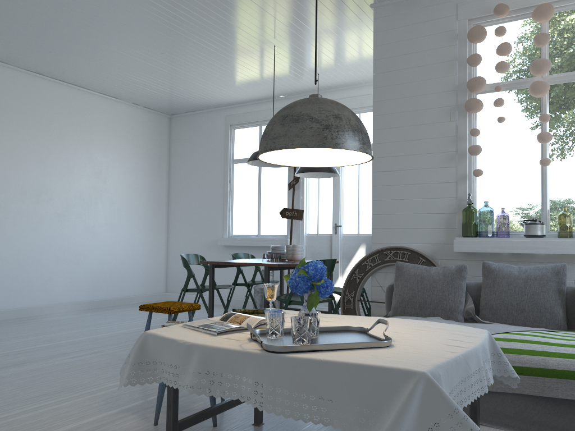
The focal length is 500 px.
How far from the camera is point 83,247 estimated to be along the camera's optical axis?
27.1 feet

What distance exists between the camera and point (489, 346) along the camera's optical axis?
2.63 meters

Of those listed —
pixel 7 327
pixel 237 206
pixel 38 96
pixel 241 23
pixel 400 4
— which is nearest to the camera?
pixel 400 4

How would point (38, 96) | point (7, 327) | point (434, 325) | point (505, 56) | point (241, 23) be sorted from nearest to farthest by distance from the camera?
point (434, 325) < point (505, 56) < point (241, 23) < point (7, 327) < point (38, 96)

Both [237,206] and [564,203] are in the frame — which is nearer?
[564,203]

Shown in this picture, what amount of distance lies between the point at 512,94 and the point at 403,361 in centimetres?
361

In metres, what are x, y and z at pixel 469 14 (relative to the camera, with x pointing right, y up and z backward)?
(1.73, 2.00, -4.74)

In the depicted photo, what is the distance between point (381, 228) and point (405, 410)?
11.6 feet

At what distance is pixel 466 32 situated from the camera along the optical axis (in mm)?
4749

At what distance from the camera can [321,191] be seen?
822 cm

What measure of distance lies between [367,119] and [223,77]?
7.64 feet

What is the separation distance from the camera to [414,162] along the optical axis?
4976mm

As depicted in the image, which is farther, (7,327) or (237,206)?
(237,206)

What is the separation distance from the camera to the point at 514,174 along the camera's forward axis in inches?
179

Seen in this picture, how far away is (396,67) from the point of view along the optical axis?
511 centimetres

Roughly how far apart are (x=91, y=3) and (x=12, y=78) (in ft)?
9.02

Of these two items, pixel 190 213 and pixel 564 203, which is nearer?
pixel 564 203

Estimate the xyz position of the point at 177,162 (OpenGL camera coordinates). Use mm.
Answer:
(-2168, 1226, -9830)

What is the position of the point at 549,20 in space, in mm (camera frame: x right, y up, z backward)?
(2344, 1827, -4455)

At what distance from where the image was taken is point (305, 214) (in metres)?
8.35

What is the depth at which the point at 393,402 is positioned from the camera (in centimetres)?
178

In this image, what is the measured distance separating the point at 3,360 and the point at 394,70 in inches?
188

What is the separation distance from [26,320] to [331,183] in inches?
196
